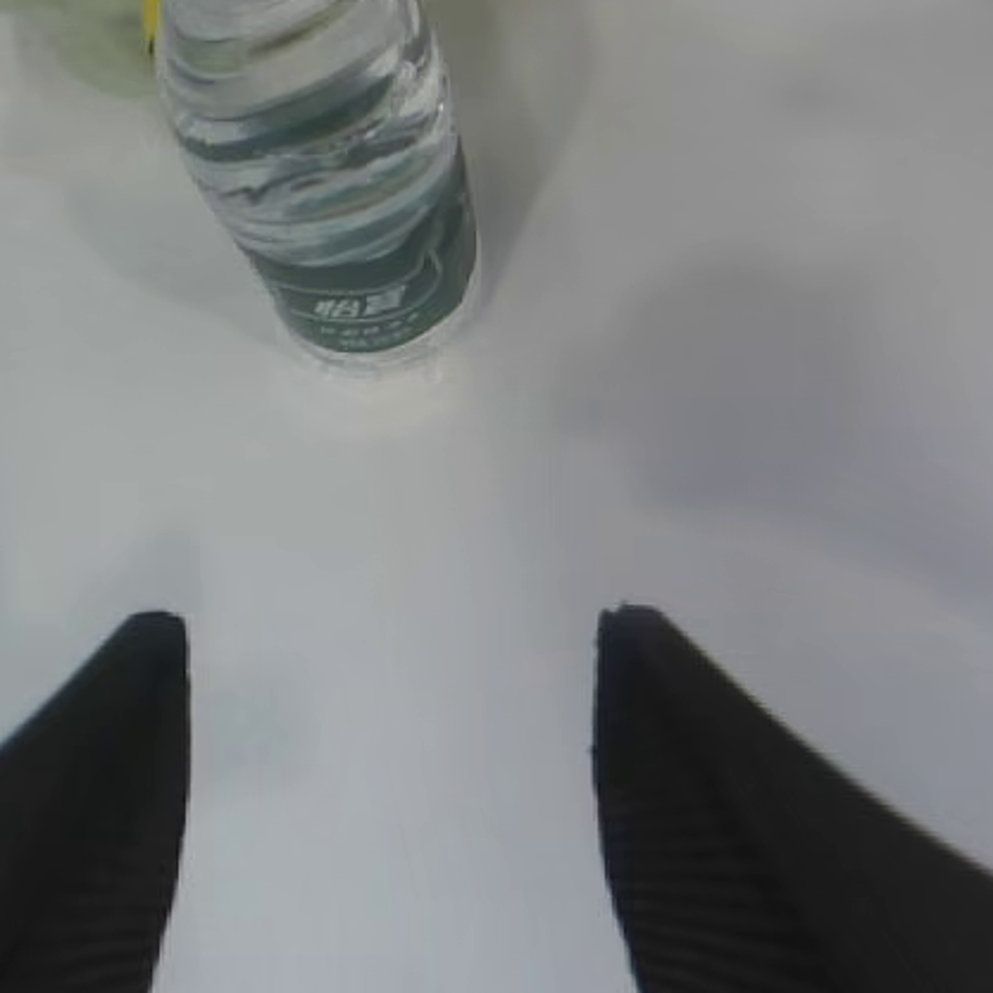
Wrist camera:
What would it take, sideways and vertically, for the arm to point at the bottle located at column 305, row 94 (centimetres)? Use signs: + is right and down.
[-1.5, -4.4]
The dark green label located at column 375, row 303: nearer than 40 cm to the end effector's fingertips? Reply YES or NO.
YES
In the approach direction, what's the distance between the fingertips and the bottle located at column 305, row 94 (centimetres)?
12.5
